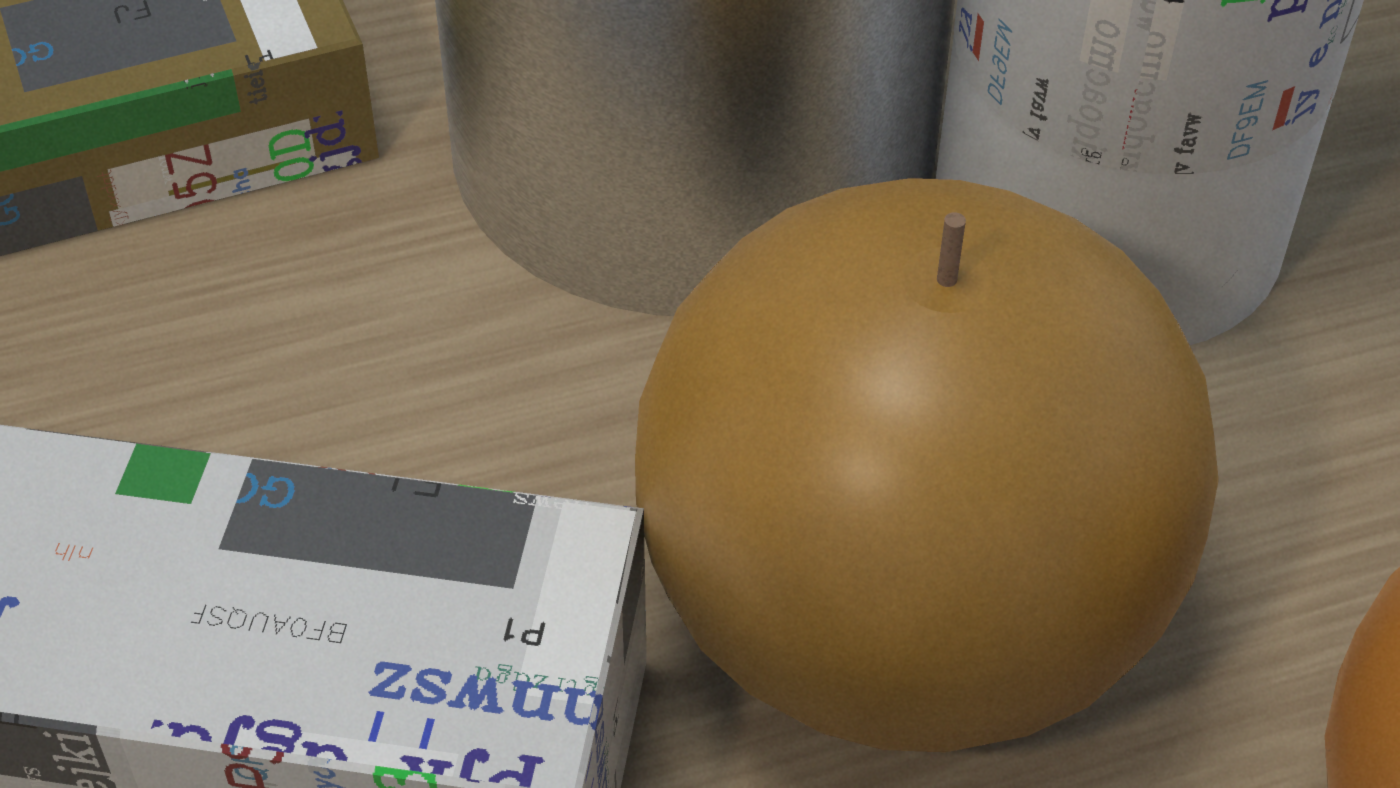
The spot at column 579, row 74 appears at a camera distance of 12.6 in.
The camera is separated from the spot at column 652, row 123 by 12.7 in.
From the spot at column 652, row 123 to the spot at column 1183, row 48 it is 3.1 in.
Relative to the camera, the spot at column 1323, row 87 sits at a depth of 12.6 in.
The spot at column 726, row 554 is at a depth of 10.4 in.
